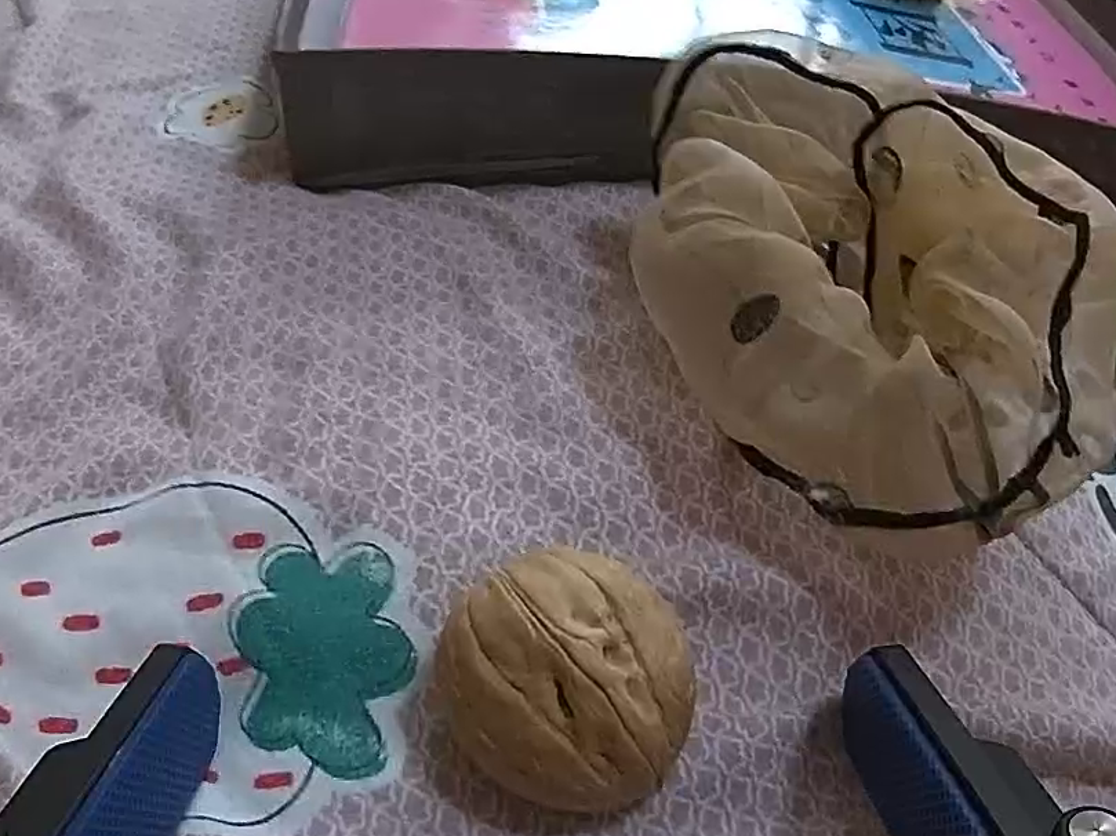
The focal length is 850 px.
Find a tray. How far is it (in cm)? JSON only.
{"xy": [468, 124], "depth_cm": 18.4}
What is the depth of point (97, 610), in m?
0.115
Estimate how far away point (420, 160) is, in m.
0.190
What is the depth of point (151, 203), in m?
0.175
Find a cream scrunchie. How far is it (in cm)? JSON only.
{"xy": [883, 317], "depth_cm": 13.5}
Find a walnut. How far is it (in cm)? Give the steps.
Location: (562, 697)
Edge pixels: (440, 637), (691, 724)
Apparent size = √((691 − 440)² + (724 − 637)²) = 266 px
Real size ≈ 3.3 cm
Depth = focal length × real size ÷ apparent size = 850 × 3.3 ÷ 266 = 10.5 cm
